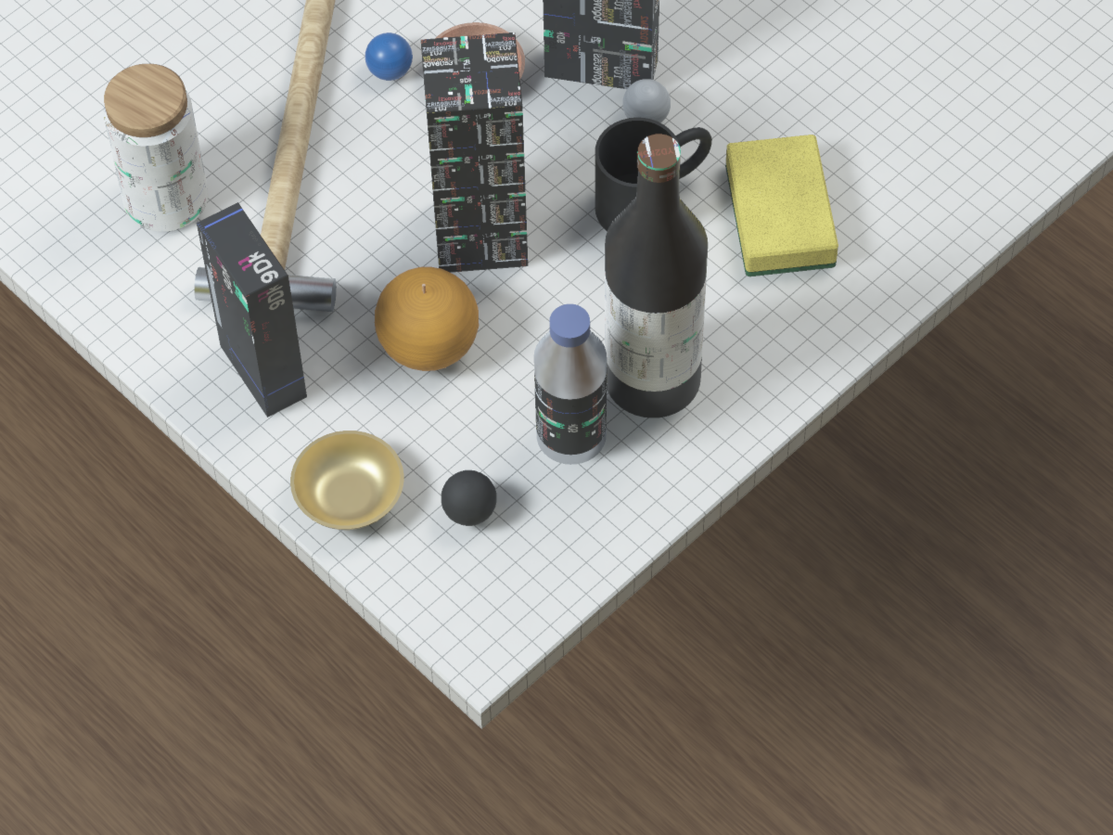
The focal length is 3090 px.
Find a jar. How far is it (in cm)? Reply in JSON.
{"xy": [155, 147], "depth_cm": 240.7}
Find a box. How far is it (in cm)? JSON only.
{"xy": [476, 150], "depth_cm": 234.8}
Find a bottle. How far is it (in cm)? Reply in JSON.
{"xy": [655, 290], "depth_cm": 225.9}
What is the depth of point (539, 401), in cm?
233.9
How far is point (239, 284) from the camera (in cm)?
227.5
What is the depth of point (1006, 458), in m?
3.230
